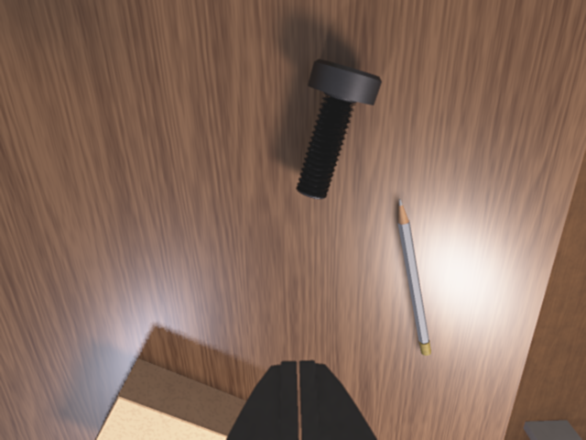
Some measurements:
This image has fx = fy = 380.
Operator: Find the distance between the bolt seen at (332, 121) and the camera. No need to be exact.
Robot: Approximately 0.20 metres
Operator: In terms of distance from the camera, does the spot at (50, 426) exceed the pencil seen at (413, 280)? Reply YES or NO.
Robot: YES
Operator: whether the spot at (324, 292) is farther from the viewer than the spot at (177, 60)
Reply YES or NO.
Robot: YES
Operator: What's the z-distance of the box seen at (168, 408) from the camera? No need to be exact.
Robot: Approximately 0.28 metres
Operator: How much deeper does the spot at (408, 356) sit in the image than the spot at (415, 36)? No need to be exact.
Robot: Approximately 0.09 metres
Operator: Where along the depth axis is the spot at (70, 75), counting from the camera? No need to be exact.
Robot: Approximately 0.22 metres
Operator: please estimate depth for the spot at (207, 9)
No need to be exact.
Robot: Approximately 0.21 metres
